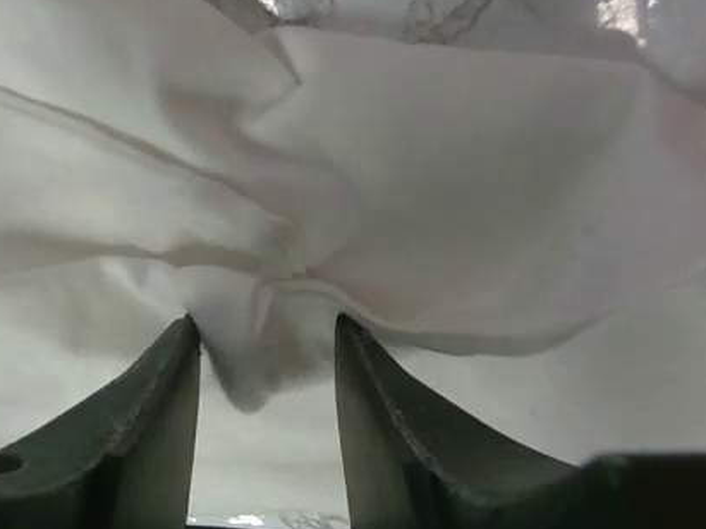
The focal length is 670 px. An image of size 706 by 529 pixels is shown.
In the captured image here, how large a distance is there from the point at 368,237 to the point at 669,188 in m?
0.06

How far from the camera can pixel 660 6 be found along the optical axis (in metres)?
0.12

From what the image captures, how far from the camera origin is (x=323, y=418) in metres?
0.18

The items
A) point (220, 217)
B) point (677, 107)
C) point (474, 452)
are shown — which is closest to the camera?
point (474, 452)

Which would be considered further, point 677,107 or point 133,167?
point 133,167

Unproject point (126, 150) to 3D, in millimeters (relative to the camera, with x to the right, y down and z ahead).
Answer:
(-50, -25, 142)

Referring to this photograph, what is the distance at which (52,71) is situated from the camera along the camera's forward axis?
0.14 m

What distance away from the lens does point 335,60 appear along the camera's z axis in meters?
0.13

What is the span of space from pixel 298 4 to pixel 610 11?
0.06m

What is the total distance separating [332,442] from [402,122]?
91mm

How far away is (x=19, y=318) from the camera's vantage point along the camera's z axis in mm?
162

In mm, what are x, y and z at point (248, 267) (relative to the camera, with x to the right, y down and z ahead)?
(-23, 1, 147)

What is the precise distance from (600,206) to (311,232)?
5.6 cm

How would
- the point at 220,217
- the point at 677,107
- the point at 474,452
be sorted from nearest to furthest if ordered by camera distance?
the point at 474,452
the point at 677,107
the point at 220,217

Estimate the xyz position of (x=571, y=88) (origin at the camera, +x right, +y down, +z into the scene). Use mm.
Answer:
(38, -31, 123)

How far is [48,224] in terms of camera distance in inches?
6.16

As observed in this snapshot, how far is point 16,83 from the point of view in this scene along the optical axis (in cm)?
14.0

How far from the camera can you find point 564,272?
0.447 feet

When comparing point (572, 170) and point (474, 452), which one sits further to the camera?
point (572, 170)

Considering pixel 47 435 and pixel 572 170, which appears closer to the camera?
pixel 47 435

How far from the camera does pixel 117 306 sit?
159 mm

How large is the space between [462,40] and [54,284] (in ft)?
0.36

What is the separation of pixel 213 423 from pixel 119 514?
11.3cm
